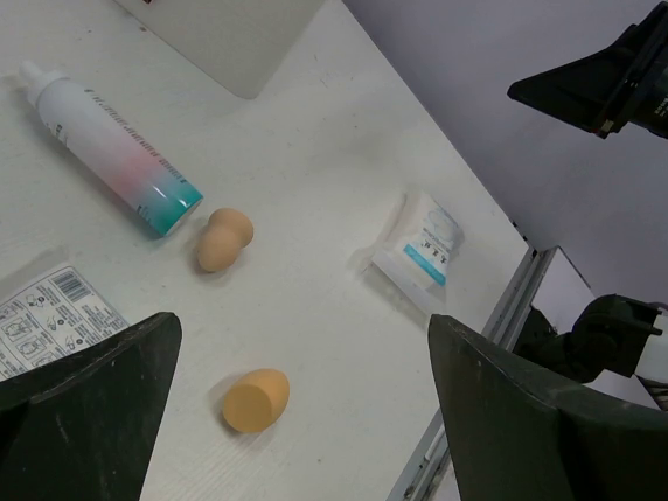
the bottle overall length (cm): 16.0
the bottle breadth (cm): 4.4
